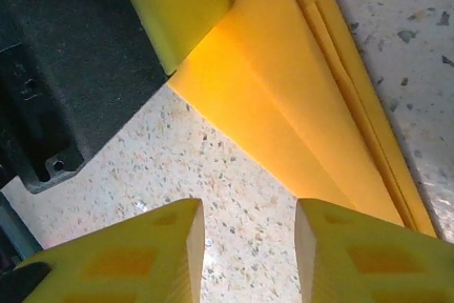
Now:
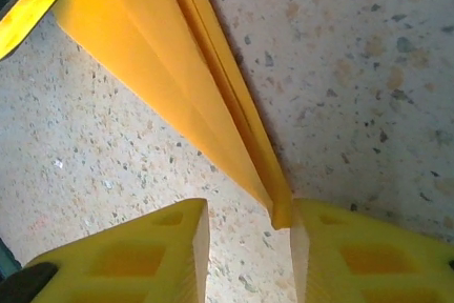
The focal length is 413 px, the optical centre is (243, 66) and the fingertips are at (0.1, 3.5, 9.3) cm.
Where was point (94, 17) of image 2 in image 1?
[216, 85]
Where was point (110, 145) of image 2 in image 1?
[216, 206]
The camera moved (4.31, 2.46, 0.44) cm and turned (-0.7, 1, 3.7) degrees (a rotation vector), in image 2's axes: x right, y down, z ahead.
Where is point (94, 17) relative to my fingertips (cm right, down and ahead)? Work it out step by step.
Match in image 1: (216, 85)
Lens distortion: small
Corrected for the turn = (216, 85) rotated by (0.7, -1, -3.7) degrees = (210, 82)
Shift in x = 210 - 94 = 116 px
Pixels from centre = 210 - 243 = -33 px
Depth = (focal length * move right - pixels from centre * move ahead) / shift = (413 * 4.31 - (-33) * 0.44) / 116 = (1780.03 - (-14.52)) / 116 = 1794.55 / 116 = 15.5 cm
Right of the camera = (x - centre x) * depth / focal length = (94 - 243) * 15.5 / 413 = -5.6 cm
Down from the camera = (y - centre y) * depth / focal length = (17 - 66) * 15.5 / 413 = -1.8 cm
Offset = (right, down, depth) - fingertips = (-5.6, -1.8, 15.5) - (0.1, 3.5, 9.3) = (-5.7, -5.3, 6.2) cm
Would closing now pinch that exact spot? no
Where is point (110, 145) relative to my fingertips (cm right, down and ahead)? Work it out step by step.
Match in image 1: (216, 206)
Lens distortion: small
Corrected for the turn = (216, 206) rotated by (0.7, -1, -3.7) degrees = (218, 202)
Shift in x = 218 - 110 = 108 px
Pixels from centre = 218 - 243 = -25 px
Depth = (focal length * move right - pixels from centre * move ahead) / shift = (413 * 4.31 - (-25) * 0.44) / 108 = (1780.03 - (-11)) / 108 = 1791.03 / 108 = 16.6 cm
Right of the camera = (x - centre x) * depth / focal length = (110 - 243) * 16.6 / 413 = -5.3 cm
Down from the camera = (y - centre y) * depth / focal length = (145 - 66) * 16.6 / 413 = 3.2 cm
Offset = (right, down, depth) - fingertips = (-5.3, 3.2, 16.6) - (0.1, 3.5, 9.3) = (-5.4, -0.3, 7.3) cm
Would closing now pinch that exact spot? no
